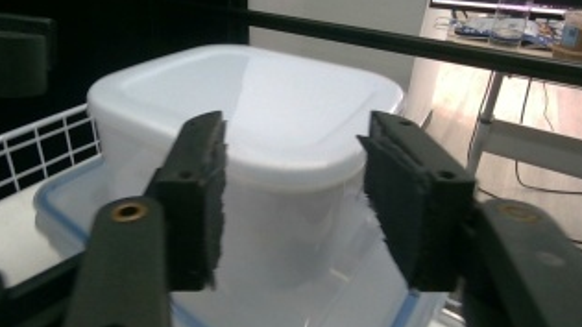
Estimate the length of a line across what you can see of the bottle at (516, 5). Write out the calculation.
Actual size: about 6.9 cm
Edges: (500, 1), (528, 9)
Apparent size = sqrt((528 - 500)^2 + (9 - 1)^2) = 29 px
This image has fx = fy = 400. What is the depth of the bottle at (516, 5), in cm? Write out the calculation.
Depth = focal length * actual size / apparent size = 400 * 6.9 / 29 = 95.2 cm
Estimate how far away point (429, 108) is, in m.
2.166
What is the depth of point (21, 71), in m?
0.152
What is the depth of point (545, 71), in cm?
79.2
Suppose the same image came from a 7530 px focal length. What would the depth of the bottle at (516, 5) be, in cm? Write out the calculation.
Depth = focal length * actual size / apparent size = 7530 * 6.9 / 29 = 1791.6 cm
